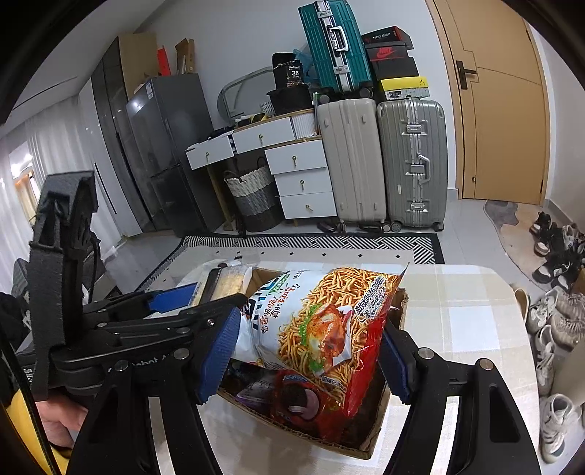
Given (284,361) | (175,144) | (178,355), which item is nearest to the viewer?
(178,355)

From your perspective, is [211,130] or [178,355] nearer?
[178,355]

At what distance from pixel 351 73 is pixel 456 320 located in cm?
132.9

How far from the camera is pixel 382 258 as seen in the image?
3.961 ft

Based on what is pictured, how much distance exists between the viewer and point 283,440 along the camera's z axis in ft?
0.659

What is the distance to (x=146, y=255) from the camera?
87.30 inches

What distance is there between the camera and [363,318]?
0.310 ft

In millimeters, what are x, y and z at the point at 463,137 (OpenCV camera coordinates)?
(1373, -991, 1353)

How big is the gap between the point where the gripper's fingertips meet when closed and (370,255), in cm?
119.6

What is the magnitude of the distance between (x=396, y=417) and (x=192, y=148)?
201.9 centimetres

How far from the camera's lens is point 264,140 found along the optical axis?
4.472 ft

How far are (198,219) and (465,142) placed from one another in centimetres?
259.2

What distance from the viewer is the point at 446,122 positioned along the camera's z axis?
133.2 cm

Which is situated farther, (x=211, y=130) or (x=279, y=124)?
(x=211, y=130)

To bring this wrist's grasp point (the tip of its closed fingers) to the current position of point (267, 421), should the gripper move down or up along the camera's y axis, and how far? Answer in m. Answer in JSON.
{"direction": "down", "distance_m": 0.100}

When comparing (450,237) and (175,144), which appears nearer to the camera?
(450,237)

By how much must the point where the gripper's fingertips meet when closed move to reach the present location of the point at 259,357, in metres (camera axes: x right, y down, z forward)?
(-0.026, 0.022, -0.014)

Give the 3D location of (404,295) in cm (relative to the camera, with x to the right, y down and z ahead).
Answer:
(10.5, 4.3, 21.2)

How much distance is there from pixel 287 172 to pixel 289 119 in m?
0.378

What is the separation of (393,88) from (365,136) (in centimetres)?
41.0

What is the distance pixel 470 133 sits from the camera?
51.17 inches

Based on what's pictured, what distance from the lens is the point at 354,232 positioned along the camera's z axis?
1.503 m

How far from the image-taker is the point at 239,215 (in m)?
1.924

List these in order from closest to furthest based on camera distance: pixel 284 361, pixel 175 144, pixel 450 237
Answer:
pixel 284 361 → pixel 450 237 → pixel 175 144

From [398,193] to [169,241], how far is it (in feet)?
8.063

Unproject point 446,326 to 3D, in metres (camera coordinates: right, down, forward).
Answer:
(0.221, 0.111, 0.280)

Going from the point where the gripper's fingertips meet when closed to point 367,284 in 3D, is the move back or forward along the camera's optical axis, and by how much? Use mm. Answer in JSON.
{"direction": "back", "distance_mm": 21}
